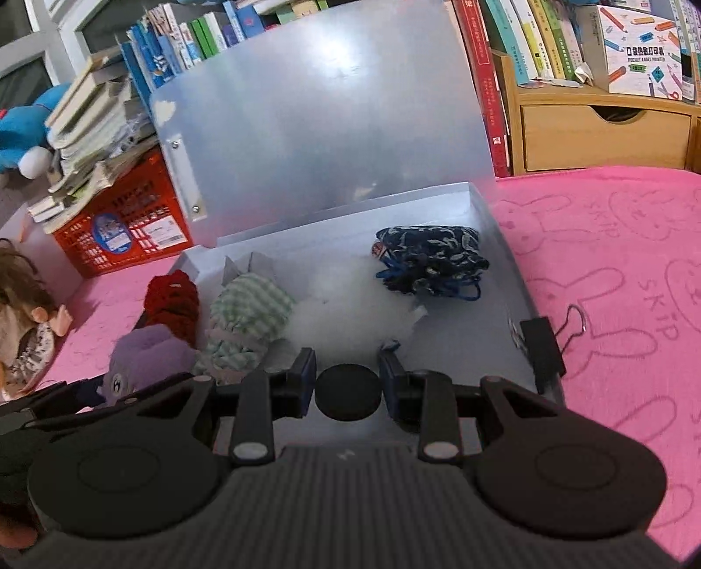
**Question:** Which object has the greater depth, the black binder clip at pixel column 544, row 345 or the green striped pouch at pixel column 250, row 311?
**Answer:** the green striped pouch

**Question:** Would you say the dark blue patterned pouch at pixel column 429, row 258 lies more than 4 inches from where the camera is?
**Answer:** yes

**Question:** From this vantage point, how far off is the small black round disc at pixel column 347, row 391? Give it in inches. Roughly is fine.
**Answer:** 7 inches

**Question:** For this image, is the camera closer to the red crate at pixel column 117, row 223 or not, when compared with the open translucent grey box at pixel column 503, row 244?
**Answer:** no

**Question:** How long would a straight line from the open translucent grey box at pixel column 503, row 244 to the green striped pouch at pixel column 250, row 311 be? Give it in inches. Roughly is fine.
**Answer:** 6 inches

